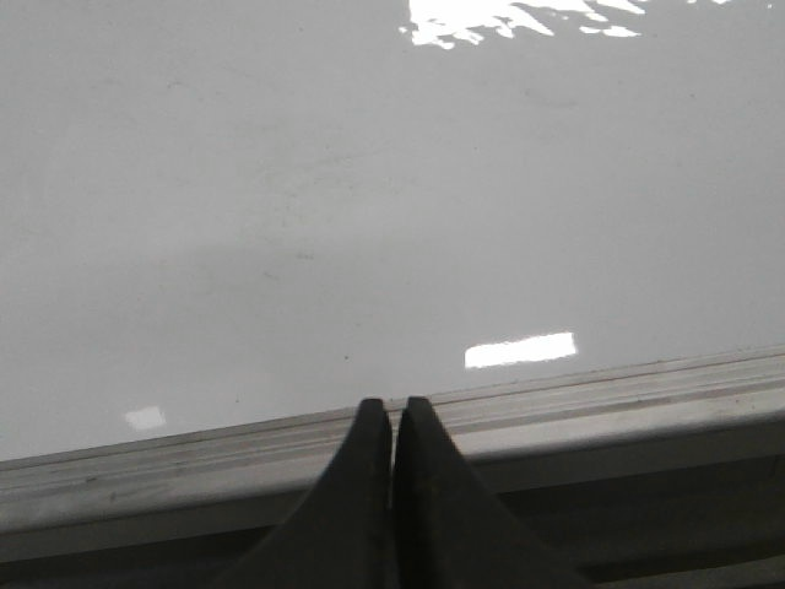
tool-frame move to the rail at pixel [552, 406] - 0.047 m to the right, then 0.026 m down, then 0.052 m forward
